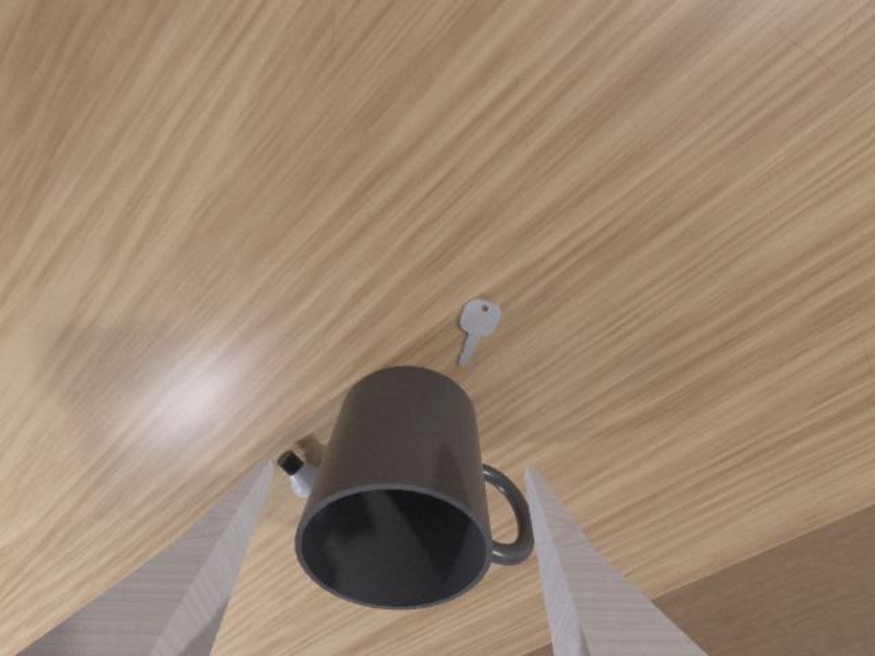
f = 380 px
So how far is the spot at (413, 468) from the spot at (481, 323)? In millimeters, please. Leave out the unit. 89
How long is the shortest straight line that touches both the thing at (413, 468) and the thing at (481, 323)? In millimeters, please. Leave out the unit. 11
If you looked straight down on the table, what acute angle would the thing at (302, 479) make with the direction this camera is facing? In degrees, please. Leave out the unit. 31
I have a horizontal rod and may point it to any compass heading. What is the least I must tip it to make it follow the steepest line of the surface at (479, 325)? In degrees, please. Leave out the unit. 0
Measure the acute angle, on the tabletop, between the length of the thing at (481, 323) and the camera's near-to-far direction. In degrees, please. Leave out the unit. 18
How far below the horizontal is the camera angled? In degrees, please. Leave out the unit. 64
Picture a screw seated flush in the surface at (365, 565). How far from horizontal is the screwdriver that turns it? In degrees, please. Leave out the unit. 0
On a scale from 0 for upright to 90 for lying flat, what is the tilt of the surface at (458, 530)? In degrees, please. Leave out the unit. 0
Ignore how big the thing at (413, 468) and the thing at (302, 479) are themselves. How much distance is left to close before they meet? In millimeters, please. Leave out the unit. 25
